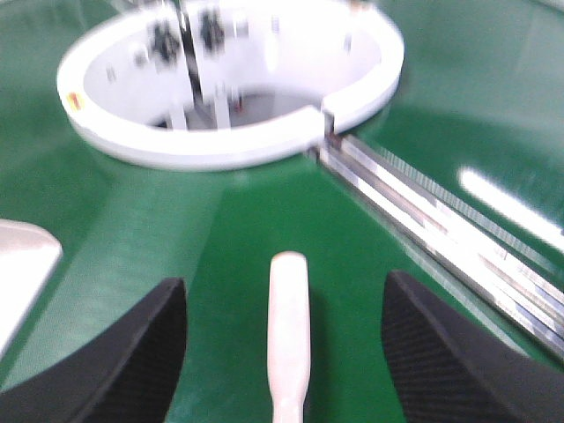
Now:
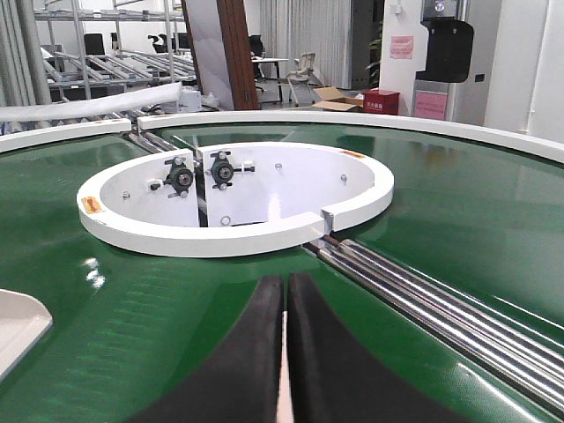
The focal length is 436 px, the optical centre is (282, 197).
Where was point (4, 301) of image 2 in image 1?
[10, 233]
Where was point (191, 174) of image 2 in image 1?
[178, 44]
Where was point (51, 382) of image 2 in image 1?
[73, 316]
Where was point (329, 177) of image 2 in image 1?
[331, 41]
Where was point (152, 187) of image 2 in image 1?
[137, 61]
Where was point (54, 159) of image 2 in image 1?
[23, 22]
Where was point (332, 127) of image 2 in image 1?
out of view
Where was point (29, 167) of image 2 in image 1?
out of view
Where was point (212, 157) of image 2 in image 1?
[200, 19]
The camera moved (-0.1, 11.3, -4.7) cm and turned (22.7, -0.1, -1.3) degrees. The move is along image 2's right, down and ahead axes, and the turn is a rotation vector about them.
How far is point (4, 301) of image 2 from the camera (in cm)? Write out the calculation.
In image 1: (10, 233)
Lens distortion: small
Corrected for the turn = (10, 233) rotated by (-22.7, 0.1, 1.3) degrees = (-24, 416)
Disparity in y = 416 - 301 = 115 px
Pixels from centre = 416 - 197 = 219 px
Depth = (focal length × move down - pixels from centre × move ahead) / disparity = (436 × 11.3 - 219 × (-4.7)) / 115 = (4926.8 - (-1029.3)) / 115 = 5956.1 / 115 = 51.8 cm
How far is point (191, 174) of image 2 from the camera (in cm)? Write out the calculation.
In image 1: (178, 44)
Lens distortion: small
Corrected for the turn = (178, 44) rotated by (-22.7, 0.1, 1.3) degrees = (186, 220)
Disparity in y = 220 - 174 = 46 px
Pixels from centre = 220 - 197 = 23 px
Depth = (focal length × move down - pixels from centre × move ahead) / disparity = (436 × 11.3 - 23 × (-4.7)) / 46 = (4926.8 - (-108.1)) / 46 = 5034.9 / 46 = 109.5 cm
